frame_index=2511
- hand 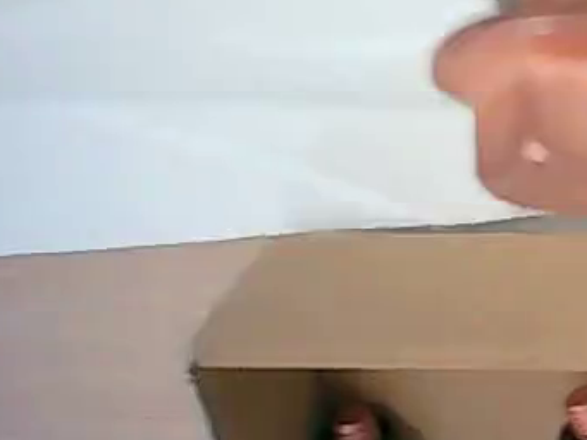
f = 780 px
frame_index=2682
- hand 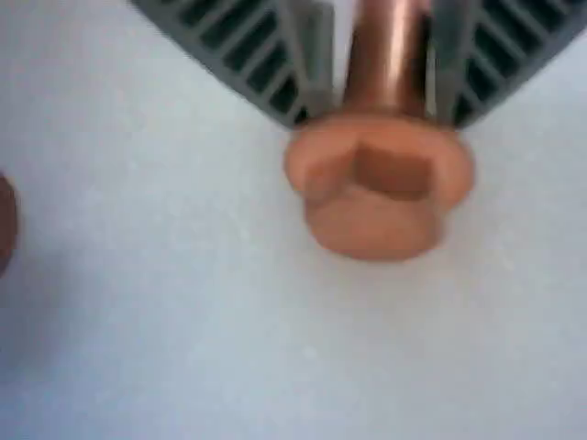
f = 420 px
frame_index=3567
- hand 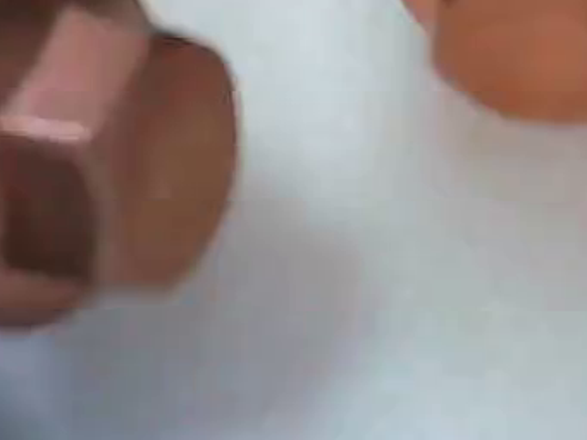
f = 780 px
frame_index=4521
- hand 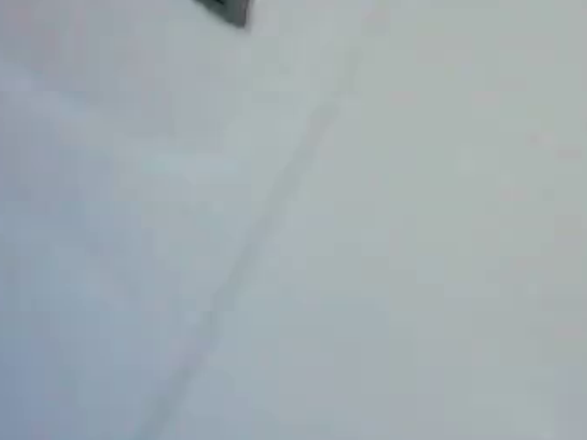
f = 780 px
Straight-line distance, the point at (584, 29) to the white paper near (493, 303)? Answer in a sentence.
The point at (584, 29) and the white paper near (493, 303) sit about 8.2 cm from each other.

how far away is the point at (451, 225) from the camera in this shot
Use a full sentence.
The distance between the camera and the point at (451, 225) comes out to 22.1 cm.

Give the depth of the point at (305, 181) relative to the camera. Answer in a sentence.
The point at (305, 181) has a depth from the camera of 22.9 cm.

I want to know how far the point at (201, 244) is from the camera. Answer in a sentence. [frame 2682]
In camera coordinates, the point at (201, 244) has a depth of 11.9 cm.

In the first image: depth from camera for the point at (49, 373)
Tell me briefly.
The point at (49, 373) sits 24.2 cm from the camera.

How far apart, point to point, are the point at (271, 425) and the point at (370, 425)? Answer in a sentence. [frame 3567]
A straight line from the point at (271, 425) to the point at (370, 425) would be 2.0 cm long.

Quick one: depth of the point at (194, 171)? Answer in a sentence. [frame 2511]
The distance between the lens and the point at (194, 171) is 26.5 cm.

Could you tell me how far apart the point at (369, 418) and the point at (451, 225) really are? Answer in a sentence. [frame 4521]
Measured point to point, the point at (369, 418) and the point at (451, 225) are 5.9 cm apart.

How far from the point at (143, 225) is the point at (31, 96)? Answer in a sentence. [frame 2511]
The Euclidean distance from the point at (31, 96) to the point at (143, 225) measures 5.7 cm.

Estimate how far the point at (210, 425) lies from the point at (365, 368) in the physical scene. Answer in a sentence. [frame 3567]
The distance of the point at (365, 368) from the point at (210, 425) is about 3.8 cm.

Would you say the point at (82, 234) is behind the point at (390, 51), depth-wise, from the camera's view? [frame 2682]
yes

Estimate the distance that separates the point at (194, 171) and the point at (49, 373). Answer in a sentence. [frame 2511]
The distance of the point at (194, 171) from the point at (49, 373) is about 7.5 cm.

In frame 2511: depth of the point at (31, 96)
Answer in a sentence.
The z-distance from the camera to the point at (31, 96) is 26.6 cm.

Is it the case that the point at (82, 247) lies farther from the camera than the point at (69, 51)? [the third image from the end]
yes

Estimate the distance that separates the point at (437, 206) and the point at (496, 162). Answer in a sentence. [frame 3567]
The distance from the point at (437, 206) to the point at (496, 162) is 1.2 cm.

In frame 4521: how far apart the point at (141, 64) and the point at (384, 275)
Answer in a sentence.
The straight-line distance between the point at (141, 64) and the point at (384, 275) is 9.6 cm.

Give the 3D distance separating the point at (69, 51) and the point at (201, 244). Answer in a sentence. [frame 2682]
The real-world distance between the point at (69, 51) and the point at (201, 244) is approximately 5.7 cm.

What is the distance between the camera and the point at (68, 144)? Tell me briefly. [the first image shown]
The point at (68, 144) is at a depth of 26.6 cm.

